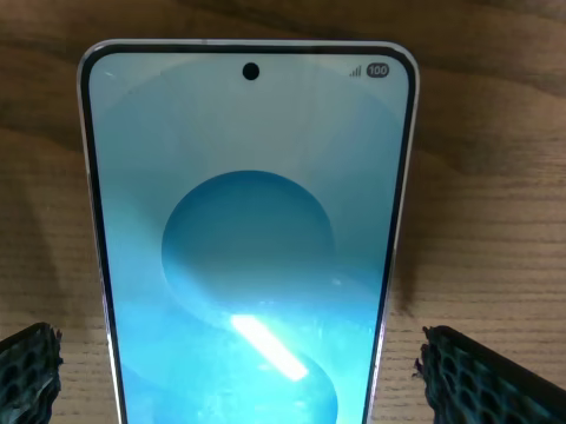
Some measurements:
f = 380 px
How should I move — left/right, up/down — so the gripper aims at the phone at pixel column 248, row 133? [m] right 0.00 metres, up 0.05 metres
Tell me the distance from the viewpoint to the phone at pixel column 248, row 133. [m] 0.08 metres
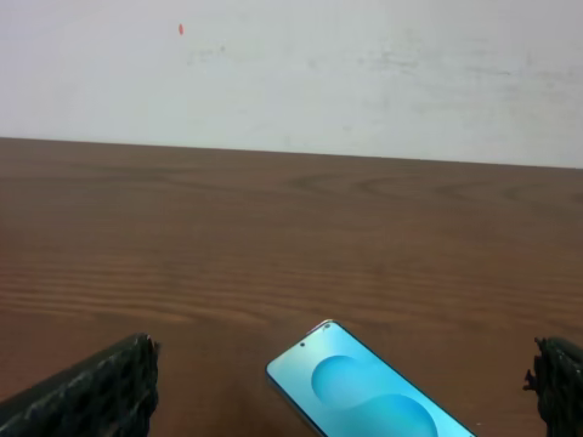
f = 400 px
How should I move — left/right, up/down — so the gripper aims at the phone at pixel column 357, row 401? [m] right 0.01 metres, down 0.15 metres
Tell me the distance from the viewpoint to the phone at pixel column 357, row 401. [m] 0.26 metres
